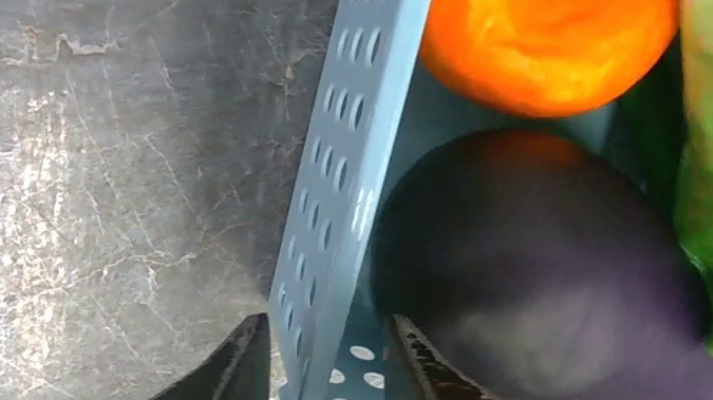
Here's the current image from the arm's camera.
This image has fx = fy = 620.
Along the approach vector, what's the offset from the TCP to the basket @ (380, 95)? Report lengths in inches.
roughly 0.5 in
L/R offset to the basket @ (380, 95) from the tips? Report lengths in inches.
right by 0.4 in
